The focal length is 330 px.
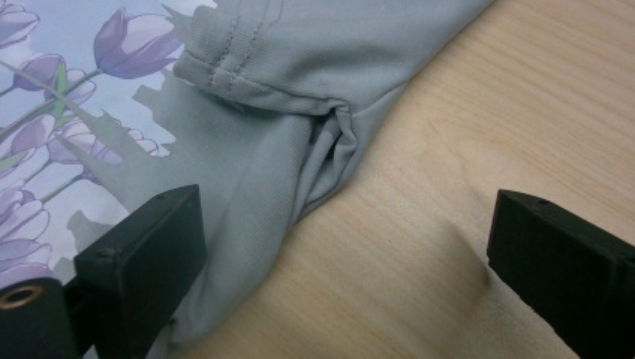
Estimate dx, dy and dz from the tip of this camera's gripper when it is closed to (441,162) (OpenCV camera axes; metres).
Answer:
(0.035, -0.012, 0.001)

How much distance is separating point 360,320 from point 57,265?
0.087 meters

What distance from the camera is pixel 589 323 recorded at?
0.197ft

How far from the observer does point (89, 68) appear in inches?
4.73

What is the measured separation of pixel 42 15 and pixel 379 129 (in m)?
0.141

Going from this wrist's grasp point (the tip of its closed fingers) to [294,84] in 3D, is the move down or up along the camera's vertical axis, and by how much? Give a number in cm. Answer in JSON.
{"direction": "up", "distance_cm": 3.3}

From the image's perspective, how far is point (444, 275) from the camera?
0.099 metres

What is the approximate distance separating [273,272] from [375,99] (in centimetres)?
6.0

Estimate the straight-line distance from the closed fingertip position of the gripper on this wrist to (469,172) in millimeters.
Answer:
45

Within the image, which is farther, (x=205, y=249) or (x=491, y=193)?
(x=491, y=193)

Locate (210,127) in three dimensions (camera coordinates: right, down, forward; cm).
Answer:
(-3.7, -1.8, 11.2)

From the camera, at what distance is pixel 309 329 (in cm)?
9.2

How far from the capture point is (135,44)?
0.125 meters

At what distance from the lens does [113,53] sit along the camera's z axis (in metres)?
0.123

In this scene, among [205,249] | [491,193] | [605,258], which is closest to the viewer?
[605,258]

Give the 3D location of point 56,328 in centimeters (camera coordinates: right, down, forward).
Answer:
(-3.9, 2.2, 4.8)

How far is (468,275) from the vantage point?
9.9 cm

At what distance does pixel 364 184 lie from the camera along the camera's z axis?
4.31 inches

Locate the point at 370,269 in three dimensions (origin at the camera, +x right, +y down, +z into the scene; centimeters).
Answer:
(1.6, 2.8, 9.9)

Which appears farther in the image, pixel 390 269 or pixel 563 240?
pixel 390 269

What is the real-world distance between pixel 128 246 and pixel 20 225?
2.61 inches

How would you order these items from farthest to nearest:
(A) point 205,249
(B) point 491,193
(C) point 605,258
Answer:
1. (B) point 491,193
2. (A) point 205,249
3. (C) point 605,258

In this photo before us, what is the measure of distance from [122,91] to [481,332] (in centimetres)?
14.2

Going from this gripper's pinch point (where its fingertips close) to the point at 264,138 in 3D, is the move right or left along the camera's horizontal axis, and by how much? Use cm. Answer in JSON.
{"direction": "left", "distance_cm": 2.4}

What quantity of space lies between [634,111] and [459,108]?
6.9 centimetres

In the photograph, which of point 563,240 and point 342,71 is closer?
point 563,240

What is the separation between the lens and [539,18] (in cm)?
14.3
